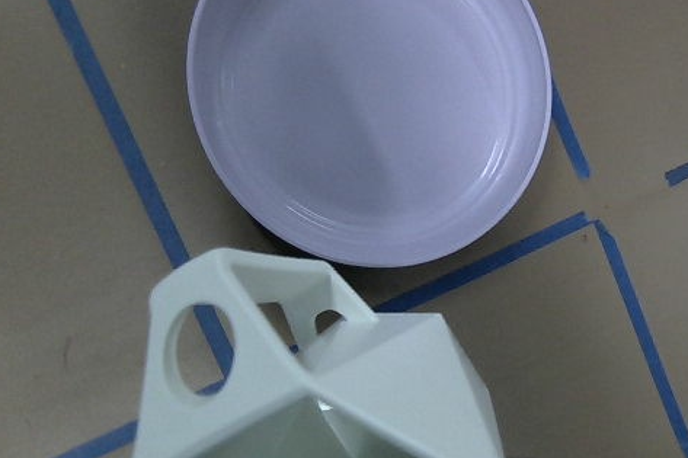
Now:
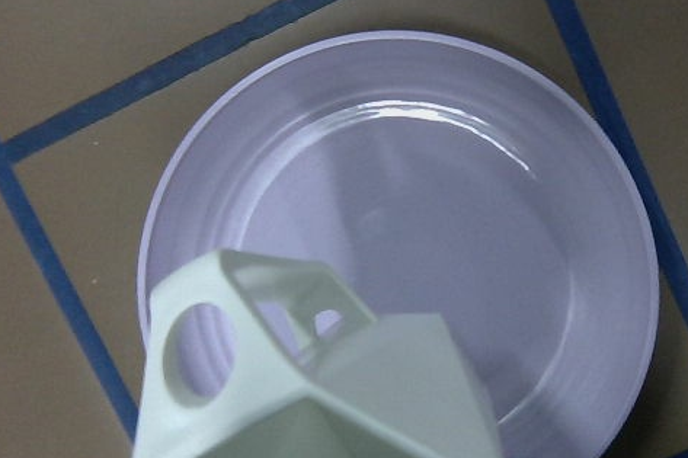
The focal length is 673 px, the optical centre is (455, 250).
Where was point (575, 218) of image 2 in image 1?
[493, 53]
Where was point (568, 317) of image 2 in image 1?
[487, 122]
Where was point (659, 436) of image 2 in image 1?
[544, 211]
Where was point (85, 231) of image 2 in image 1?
[117, 24]
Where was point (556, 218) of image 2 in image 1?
[480, 52]
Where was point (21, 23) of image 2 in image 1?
out of view
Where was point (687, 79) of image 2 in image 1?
out of view
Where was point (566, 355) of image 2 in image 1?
[486, 148]
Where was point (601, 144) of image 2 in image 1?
out of view
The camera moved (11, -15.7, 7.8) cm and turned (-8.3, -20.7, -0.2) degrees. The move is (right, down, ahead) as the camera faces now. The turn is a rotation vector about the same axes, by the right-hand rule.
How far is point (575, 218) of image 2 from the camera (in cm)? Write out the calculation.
Match in image 1: (493, 53)
Lens distortion: small
With the camera's turn undone = (493, 53) rotated by (8.3, 20.7, 0.2) degrees = (766, -84)
Disparity in y = -84 − 218 = -302 px
Pixels from centre = -84 − 250 = -334 px
Depth = (focal length × move down − pixels from centre × move ahead) / disparity = (673 × (-15.7) − (-334) × 7.8) / (-302) = (-10566.1 − (-2605.2)) / (-302) = -7960.9 / (-302) = 26.4 cm
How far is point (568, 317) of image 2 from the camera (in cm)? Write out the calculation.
Match in image 1: (487, 122)
Lens distortion: small
With the camera's turn undone = (487, 122) rotated by (8.3, 20.7, 0.2) degrees = (755, 0)
Disparity in y = 0 − 317 = -317 px
Pixels from centre = 0 − 250 = -250 px
Depth = (focal length × move down − pixels from centre × move ahead) / disparity = (673 × (-15.7) − (-250) × 7.8) / (-317) = (-10566.1 − (-1950)) / (-317) = -8616.1 / (-317) = 27.2 cm
